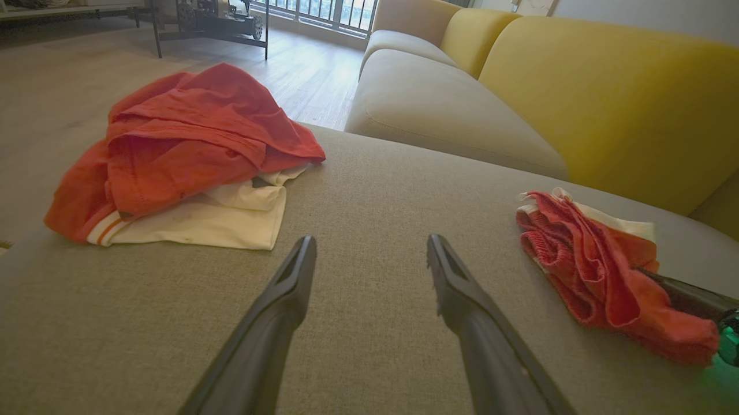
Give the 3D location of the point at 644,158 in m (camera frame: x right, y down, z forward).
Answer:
(0.624, -0.093, 0.615)

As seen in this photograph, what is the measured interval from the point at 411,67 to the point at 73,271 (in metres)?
1.173

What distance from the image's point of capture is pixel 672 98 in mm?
552

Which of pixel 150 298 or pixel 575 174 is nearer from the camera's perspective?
pixel 150 298

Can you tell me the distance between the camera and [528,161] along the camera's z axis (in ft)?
2.303

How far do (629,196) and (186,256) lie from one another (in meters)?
0.889

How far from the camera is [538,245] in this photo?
26.2 cm

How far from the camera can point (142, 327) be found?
164 millimetres

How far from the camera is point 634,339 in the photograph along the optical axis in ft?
0.745

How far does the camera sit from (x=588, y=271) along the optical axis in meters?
0.216

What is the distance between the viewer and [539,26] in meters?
1.060

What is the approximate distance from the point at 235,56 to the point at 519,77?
68.69 inches

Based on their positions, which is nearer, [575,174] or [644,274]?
[644,274]

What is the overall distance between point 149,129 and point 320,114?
127.2cm

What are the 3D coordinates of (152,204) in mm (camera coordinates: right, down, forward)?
(-162, 4, 211)

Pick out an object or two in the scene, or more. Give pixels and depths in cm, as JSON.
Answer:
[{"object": "yellow sofa", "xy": [606, 98], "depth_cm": 67.4}]

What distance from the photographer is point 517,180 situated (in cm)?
42.2

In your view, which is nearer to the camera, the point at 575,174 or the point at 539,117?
the point at 575,174
